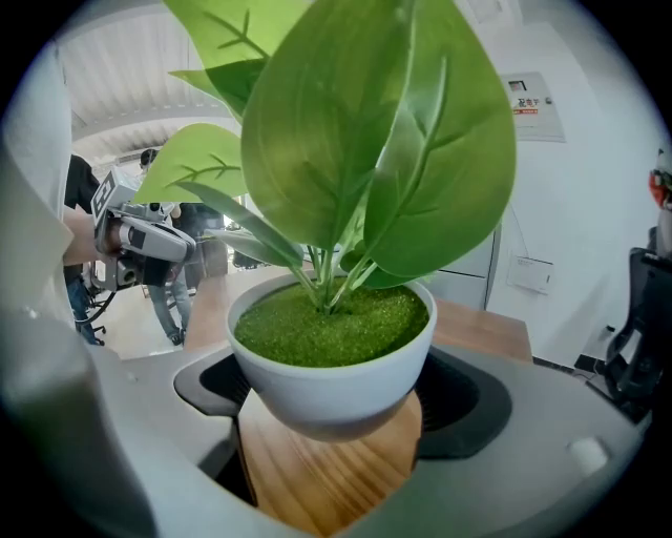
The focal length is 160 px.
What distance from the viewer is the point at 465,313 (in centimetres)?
31.1

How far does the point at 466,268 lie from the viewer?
72.7 cm

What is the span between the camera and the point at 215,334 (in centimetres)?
26.1

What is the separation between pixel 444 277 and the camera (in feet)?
2.693

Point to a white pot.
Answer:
(331,379)

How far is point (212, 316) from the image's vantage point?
323 mm

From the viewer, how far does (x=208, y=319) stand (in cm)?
30.8
